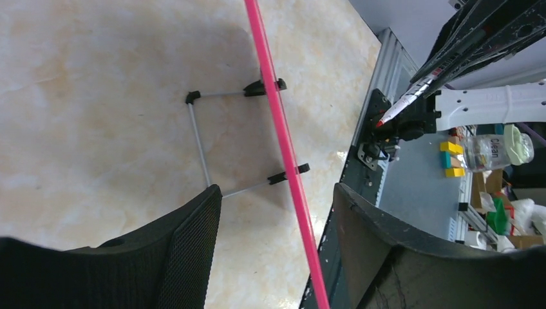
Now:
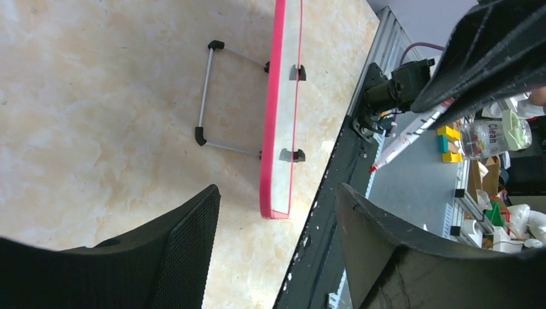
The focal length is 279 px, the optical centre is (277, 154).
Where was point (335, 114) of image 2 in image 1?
[340, 146]
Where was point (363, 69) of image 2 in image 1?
[366, 96]
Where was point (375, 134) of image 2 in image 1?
[379, 161]
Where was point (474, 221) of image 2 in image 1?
[478, 232]
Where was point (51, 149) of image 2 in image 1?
[81, 223]
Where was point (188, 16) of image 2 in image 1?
[199, 73]
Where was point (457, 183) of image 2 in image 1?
[460, 196]
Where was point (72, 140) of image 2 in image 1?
[99, 212]
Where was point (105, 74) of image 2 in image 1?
[125, 144]
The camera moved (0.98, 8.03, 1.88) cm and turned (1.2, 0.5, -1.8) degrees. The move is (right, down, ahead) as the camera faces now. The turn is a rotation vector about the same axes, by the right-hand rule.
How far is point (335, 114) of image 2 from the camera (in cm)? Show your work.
Same point in image 1: (340, 146)
Lens distortion: small
Corrected for the turn = (340, 146) rotated by (-1.2, -0.5, 1.8) degrees = (338, 154)
Disparity in y = 154 - 114 = 40 px
Pixels from centre = 154 - 154 = 0 px
Depth = (focal length · move down - pixels from centre · move ahead) / disparity = (279 · 8.03 - 0 · 1.88) / 40 = (2240.37 - 0) / 40 = 2240.37 / 40 = 56.0 cm
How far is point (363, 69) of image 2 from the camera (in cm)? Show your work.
Same point in image 1: (366, 96)
Lens distortion: small
Corrected for the turn = (366, 96) rotated by (-1.2, -0.5, 1.8) degrees = (365, 105)
Disparity in y = 105 - 69 = 36 px
Pixels from centre = 105 - 154 = -49 px
Depth = (focal length · move down - pixels from centre · move ahead) / disparity = (279 · 8.03 - (-49) · 1.88) / 36 = (2240.37 - (-92.12)) / 36 = 2332.49 / 36 = 64.8 cm
